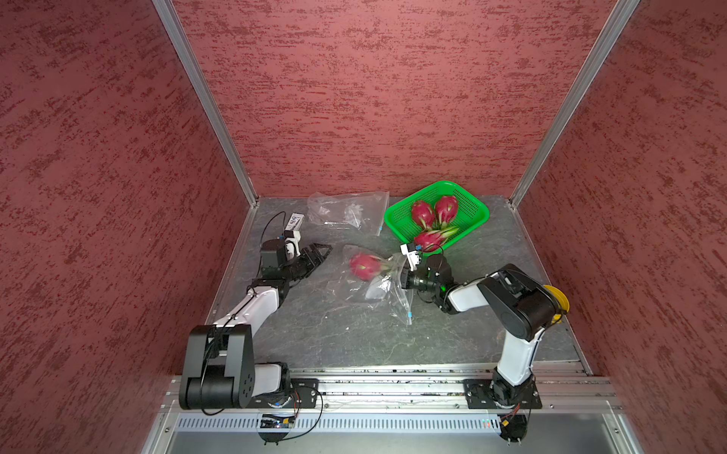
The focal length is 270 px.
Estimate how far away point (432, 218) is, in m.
1.085
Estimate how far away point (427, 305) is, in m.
0.924
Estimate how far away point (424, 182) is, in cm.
119.1
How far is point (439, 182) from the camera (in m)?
1.165
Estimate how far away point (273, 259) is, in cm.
68.6
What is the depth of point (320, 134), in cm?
101.5
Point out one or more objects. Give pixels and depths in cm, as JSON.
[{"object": "green plastic basket", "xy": [472, 212], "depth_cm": 112.7}]
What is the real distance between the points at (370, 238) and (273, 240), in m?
0.450
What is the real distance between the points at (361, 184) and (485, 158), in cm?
51.9
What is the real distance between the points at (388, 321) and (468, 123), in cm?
74.0
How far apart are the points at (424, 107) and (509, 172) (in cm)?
49.7
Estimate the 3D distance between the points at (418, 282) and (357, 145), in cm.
55.9
